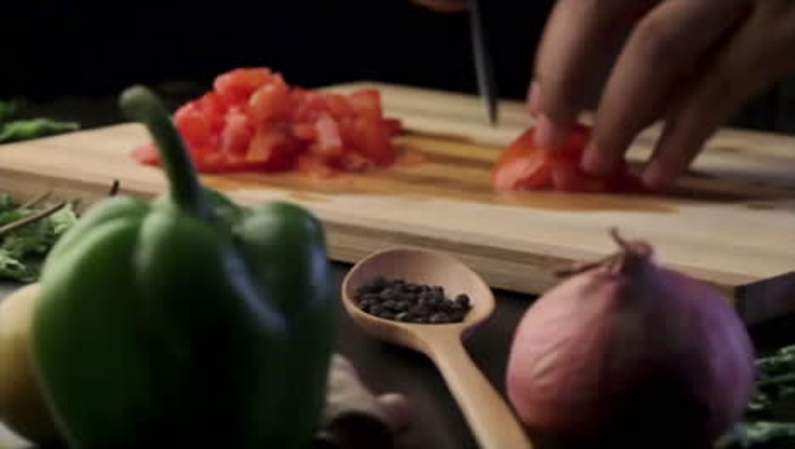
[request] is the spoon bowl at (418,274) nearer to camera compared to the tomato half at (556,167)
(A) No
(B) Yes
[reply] (B)
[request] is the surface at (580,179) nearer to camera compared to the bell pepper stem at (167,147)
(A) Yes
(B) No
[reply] (B)
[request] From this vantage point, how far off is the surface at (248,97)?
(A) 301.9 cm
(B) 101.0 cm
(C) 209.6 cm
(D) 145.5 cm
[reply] (B)
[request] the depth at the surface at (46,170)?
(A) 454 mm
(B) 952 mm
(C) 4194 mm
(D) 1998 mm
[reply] (B)
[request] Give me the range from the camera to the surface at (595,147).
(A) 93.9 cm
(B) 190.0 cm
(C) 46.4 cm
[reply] (A)
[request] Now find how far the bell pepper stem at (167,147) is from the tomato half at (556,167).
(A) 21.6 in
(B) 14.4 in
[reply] (B)
